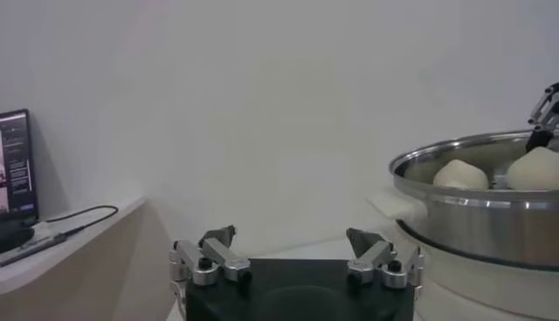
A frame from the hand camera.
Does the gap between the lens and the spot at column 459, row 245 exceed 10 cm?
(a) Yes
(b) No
a
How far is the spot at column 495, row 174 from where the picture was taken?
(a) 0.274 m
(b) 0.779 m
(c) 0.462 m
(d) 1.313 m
c
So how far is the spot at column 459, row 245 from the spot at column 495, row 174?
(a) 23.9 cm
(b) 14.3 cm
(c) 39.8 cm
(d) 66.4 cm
a
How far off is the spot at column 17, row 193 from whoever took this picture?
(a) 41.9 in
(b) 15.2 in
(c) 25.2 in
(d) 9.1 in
c
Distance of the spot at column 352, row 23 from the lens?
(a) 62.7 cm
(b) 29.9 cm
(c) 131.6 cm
a
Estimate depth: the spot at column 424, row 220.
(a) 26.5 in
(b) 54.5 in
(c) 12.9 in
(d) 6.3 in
c
